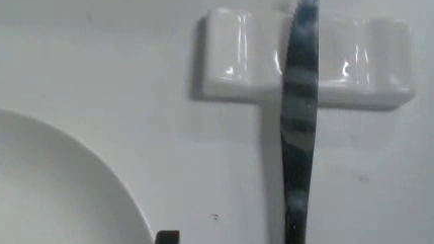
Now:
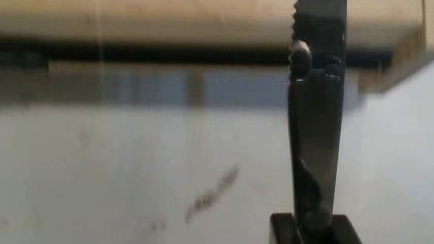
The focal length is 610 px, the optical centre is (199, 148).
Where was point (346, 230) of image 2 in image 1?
on the gripper
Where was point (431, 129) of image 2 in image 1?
out of view
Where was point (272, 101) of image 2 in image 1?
out of view
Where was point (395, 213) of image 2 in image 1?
out of view
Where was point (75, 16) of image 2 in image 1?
out of view
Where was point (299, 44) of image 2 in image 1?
moved
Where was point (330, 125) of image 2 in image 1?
moved
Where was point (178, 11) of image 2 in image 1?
out of view
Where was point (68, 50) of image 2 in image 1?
out of view
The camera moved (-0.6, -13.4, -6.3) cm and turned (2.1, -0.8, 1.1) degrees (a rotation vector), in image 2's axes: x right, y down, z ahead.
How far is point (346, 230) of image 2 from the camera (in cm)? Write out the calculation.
Same point in image 1: it moves with the camera, so can't triangulate
Depth ≈ 16.7 cm
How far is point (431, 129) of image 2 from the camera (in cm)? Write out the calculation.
Same point in image 1: out of view, so can't triangulate
Depth ≈ 40.6 cm
